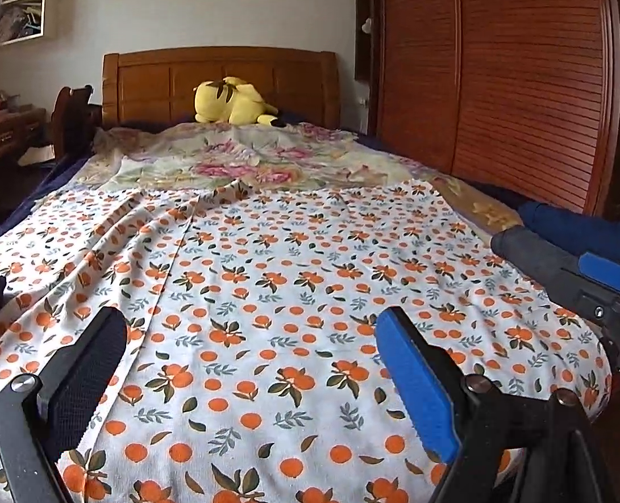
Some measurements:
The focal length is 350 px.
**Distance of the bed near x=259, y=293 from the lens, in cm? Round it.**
53 cm

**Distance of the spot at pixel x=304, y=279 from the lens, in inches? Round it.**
23 in

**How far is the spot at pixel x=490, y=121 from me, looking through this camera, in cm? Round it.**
107 cm

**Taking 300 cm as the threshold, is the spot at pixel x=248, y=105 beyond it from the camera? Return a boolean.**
false

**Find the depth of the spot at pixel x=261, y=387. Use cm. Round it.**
36 cm

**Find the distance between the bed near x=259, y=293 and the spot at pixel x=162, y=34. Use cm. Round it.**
190 cm

